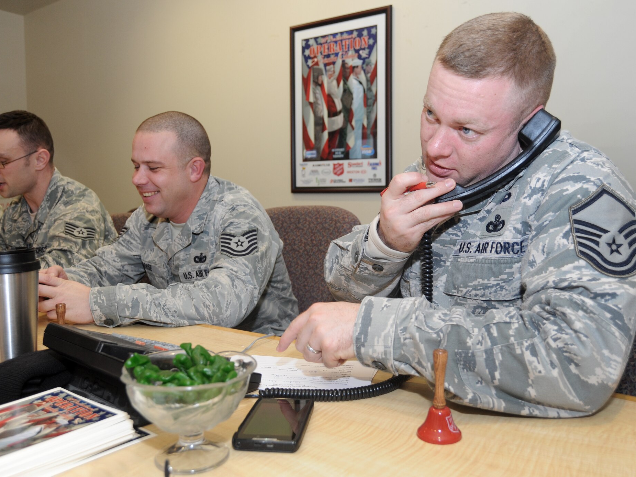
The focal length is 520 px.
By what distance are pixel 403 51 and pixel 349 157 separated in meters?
0.60

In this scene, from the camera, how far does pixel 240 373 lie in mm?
630

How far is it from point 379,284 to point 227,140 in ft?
8.13

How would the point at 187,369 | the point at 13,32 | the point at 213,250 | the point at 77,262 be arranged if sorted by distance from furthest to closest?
1. the point at 13,32
2. the point at 77,262
3. the point at 213,250
4. the point at 187,369

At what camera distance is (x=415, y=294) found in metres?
1.24

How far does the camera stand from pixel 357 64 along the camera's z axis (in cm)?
275

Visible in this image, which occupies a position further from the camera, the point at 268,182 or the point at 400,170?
the point at 268,182

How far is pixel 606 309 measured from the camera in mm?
783

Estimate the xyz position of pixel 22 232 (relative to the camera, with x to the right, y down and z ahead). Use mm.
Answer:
(-1557, -30, 2758)

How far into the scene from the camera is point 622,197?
0.89 metres

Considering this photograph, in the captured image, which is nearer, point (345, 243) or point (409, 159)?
point (345, 243)

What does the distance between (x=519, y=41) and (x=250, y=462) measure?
0.87 metres

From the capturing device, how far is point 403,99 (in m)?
2.63

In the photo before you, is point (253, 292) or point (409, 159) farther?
point (409, 159)

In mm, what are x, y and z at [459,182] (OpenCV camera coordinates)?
(300, -119, 1112)

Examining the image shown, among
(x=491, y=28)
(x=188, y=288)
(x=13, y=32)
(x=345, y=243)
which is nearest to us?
(x=491, y=28)

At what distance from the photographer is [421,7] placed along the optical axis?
2.53 metres

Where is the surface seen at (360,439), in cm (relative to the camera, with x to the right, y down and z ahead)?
(6, 28, 74)

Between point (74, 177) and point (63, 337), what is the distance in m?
4.19

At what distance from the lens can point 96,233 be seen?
7.99 ft

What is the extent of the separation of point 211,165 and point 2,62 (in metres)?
2.68

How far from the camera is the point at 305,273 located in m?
1.99

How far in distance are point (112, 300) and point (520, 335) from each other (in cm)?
110
